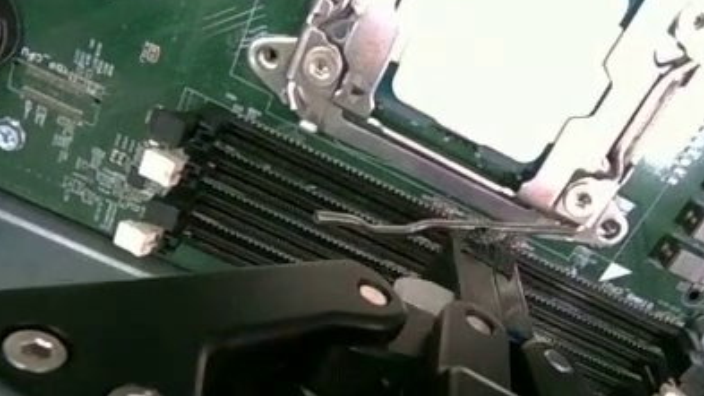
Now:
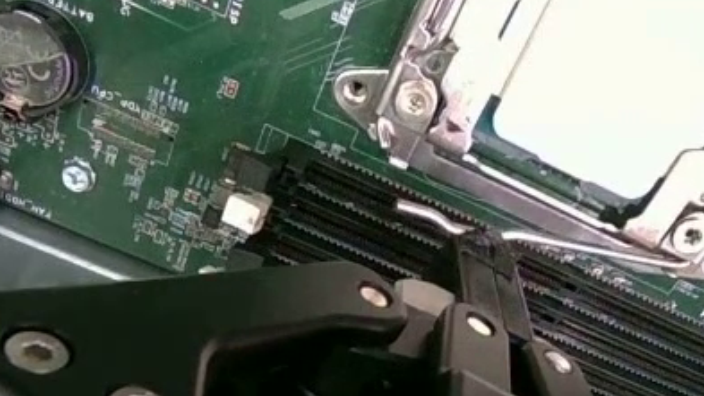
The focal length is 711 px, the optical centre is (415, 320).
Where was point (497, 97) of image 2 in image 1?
[395, 63]
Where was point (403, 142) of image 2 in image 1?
[314, 107]
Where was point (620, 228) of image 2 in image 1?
[516, 192]
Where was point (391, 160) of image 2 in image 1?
[302, 123]
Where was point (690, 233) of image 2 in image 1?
[581, 198]
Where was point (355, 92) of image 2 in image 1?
[269, 59]
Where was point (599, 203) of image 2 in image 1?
[497, 168]
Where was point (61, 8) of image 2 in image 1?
out of view
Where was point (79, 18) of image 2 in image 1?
out of view
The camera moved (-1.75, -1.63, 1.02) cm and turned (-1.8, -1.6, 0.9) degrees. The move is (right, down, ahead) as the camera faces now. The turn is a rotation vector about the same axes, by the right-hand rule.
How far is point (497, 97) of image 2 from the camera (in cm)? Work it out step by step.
Same point in image 1: (395, 63)
Lens distortion: small
Without the rotation = (395, 63) rotated by (1.8, 1.6, -0.9) degrees = (410, 38)
Shift in x = 410 − 497 = -87 px
Pixels from centre = 410 − 415 = -5 px
Depth = (focal length × move right − pixels from centre × move ahead) ÷ shift = (711 × (-1.75) − (-5) × 1.02) ÷ (-87) = (-1244.25 − (-5.1)) ÷ (-87) = -1239.15 ÷ (-87) = 14.2 cm
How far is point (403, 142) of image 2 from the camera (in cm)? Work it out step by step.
Same point in image 1: (314, 107)
Lens distortion: small
Without the rotation = (314, 107) rotated by (1.8, 1.6, -0.9) degrees = (330, 85)
Shift in x = 330 − 403 = -73 px
Pixels from centre = 330 − 415 = -85 px
Depth = (focal length × move right − pixels from centre × move ahead) ÷ shift = (711 × (-1.75) − (-85) × 1.02) ÷ (-73) = (-1244.25 − (-86.7)) ÷ (-73) = -1157.55 ÷ (-73) = 15.9 cm
